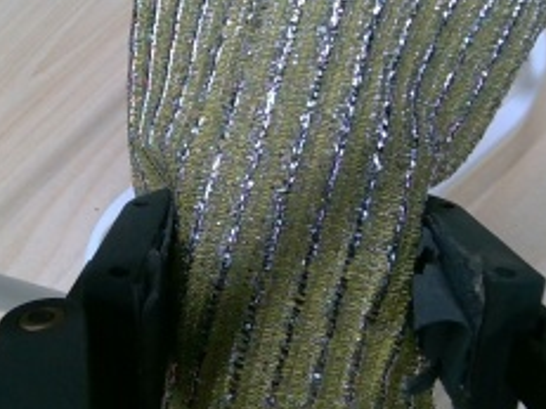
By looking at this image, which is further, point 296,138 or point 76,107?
point 76,107

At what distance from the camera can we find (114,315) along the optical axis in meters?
0.071

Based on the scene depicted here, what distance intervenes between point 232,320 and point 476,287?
0.037 meters

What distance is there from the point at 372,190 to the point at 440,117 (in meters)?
0.018

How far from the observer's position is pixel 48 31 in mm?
234

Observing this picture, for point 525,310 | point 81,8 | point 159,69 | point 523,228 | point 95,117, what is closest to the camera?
point 525,310

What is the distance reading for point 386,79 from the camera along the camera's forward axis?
0.086m

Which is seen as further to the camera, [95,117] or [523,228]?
[95,117]

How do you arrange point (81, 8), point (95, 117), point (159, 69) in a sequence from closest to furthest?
1. point (159, 69)
2. point (95, 117)
3. point (81, 8)

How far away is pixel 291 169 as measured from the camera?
0.085 metres

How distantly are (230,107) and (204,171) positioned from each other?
1.2 cm

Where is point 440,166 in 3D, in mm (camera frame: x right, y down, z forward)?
(29, -7, 91)

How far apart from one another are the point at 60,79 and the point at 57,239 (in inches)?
2.94

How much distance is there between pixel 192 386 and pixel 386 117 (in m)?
0.055

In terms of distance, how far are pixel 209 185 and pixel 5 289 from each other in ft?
0.174

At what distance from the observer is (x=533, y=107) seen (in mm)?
176

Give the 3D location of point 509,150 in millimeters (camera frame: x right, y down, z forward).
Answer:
(78, -18, 174)

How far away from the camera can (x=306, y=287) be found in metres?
0.084

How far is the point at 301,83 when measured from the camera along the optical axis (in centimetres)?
8.6

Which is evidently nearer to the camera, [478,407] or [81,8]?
[478,407]

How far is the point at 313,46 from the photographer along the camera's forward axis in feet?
0.283

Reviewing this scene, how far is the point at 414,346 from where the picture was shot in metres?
0.084

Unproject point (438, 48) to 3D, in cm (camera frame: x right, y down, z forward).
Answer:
(2.8, -2.6, 8.8)
